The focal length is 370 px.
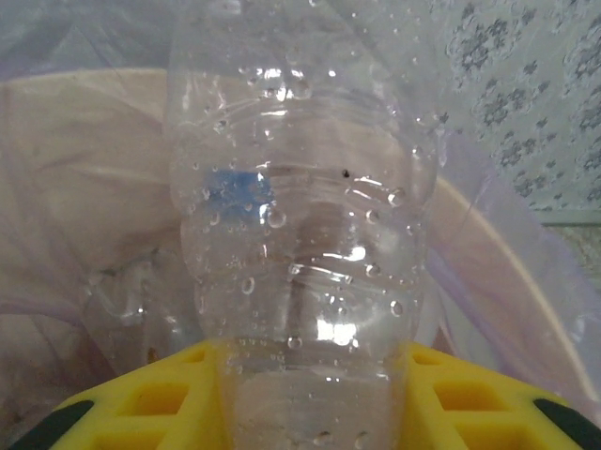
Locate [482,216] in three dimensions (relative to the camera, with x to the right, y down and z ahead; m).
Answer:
(0.064, -0.003, 0.132)

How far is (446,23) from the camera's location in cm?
30.3

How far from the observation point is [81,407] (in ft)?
0.203

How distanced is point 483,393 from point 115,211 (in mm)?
186

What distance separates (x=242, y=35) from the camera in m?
0.136

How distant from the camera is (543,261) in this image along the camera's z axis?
0.390 feet

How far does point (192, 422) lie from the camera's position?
0.196 ft

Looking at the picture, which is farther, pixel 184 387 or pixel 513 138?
pixel 513 138

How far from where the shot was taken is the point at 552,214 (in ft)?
1.754

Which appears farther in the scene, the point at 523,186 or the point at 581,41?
the point at 523,186

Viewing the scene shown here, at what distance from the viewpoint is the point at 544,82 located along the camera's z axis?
1.176ft

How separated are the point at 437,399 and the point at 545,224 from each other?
55.9 cm

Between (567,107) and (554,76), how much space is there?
0.054 meters

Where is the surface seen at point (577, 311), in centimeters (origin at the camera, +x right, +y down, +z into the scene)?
(8.3, 2.6, 11.1)

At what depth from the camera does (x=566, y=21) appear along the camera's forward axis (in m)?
0.308

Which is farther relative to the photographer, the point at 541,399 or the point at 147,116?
the point at 147,116

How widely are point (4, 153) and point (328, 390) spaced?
0.502ft
